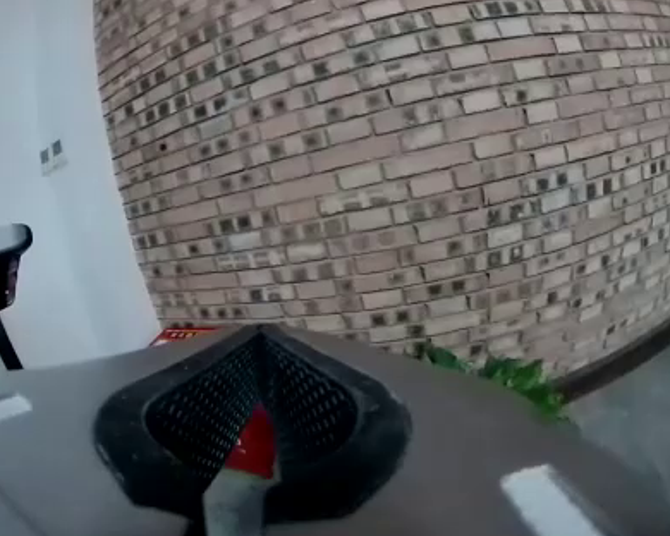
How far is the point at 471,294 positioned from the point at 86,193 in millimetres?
1268

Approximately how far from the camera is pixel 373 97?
1.926 ft

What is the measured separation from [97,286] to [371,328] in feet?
3.060

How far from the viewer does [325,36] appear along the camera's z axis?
0.521 meters

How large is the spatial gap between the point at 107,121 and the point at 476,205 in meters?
1.272

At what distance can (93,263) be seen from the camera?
25.20 inches

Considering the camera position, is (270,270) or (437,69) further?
(270,270)

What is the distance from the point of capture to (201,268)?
810 millimetres

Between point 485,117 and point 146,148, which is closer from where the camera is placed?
point 485,117

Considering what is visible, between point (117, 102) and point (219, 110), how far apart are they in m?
0.454

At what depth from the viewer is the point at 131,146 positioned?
2.133 feet

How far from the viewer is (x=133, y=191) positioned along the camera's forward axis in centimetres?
71.6

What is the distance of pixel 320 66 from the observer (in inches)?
21.85

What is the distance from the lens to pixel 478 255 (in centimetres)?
74.0

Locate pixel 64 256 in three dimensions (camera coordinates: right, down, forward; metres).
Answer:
(-0.970, 0.026, 0.640)

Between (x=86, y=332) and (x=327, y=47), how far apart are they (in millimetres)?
1302

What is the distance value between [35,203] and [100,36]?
2.375 ft

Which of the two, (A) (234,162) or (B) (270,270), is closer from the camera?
(A) (234,162)

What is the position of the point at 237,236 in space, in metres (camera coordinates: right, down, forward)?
(-0.294, -0.090, 0.755)

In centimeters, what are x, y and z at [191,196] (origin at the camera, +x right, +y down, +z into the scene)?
(-44.9, -21.3, 71.3)

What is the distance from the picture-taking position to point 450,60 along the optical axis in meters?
0.541
